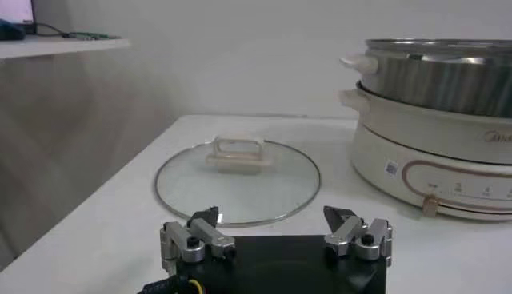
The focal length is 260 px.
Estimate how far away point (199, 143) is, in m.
0.594
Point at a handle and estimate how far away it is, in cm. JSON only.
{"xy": [362, 62], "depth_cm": 38.6}
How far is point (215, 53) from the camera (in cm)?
72.4
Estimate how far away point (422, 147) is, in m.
0.337
